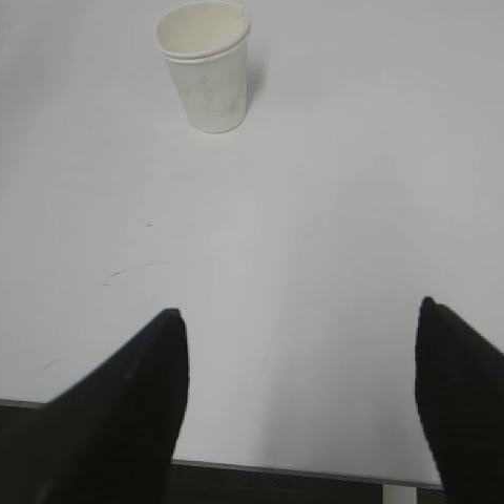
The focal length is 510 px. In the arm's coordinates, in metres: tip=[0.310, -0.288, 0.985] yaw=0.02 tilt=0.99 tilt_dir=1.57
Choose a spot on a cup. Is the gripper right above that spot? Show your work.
Cup: at (203, 36)
Going straight down, the gripper lands at: (284, 475)
Error right in the picture ≈ -0.069 m
Error up in the picture ≈ 0.329 m
Picture right, in the arm's axes = (cos(yaw), sin(yaw)) = (cos(0.02), sin(0.02)) = (1.000, 0.020)
Picture up, in the arm's axes = (-sin(yaw), cos(yaw)) = (-0.020, 1.000)
Move = error right × picture right + error up × picture up = -0.069 × (1.000, 0.020) + 0.329 × (-0.020, 1.000) = (-0.076, 0.328) m
New position = tip + move = (0.310, -0.288) + (-0.076, 0.328) = (0.234, 0.040) m
Distance to move = √((-0.076)² + 0.328²) = 0.337 m
Lined up (within 0.02 m)? 0.337 ≥ 0.02, so no
